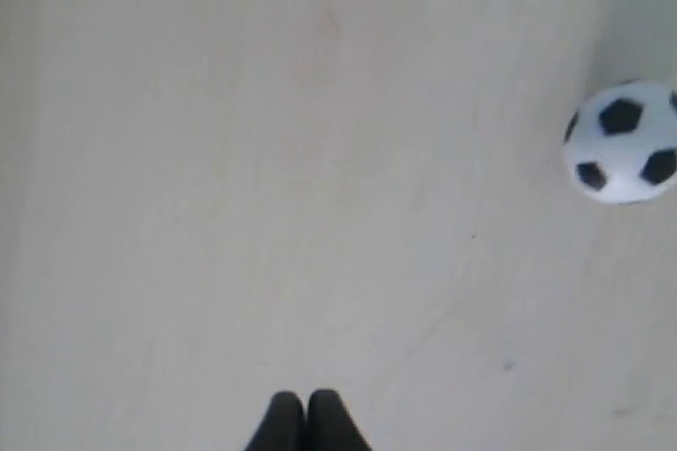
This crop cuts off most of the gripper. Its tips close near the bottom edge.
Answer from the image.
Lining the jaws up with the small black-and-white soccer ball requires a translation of nine centimetres right and five centimetres up.
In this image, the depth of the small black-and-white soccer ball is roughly seventeen centimetres.
